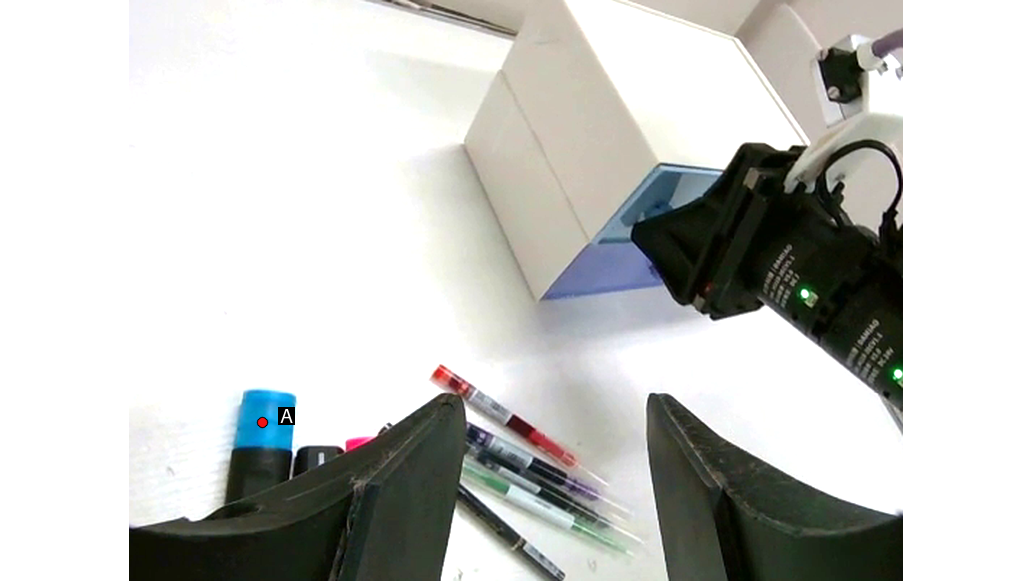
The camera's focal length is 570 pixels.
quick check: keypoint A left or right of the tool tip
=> Left
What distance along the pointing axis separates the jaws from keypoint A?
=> About 67 millimetres
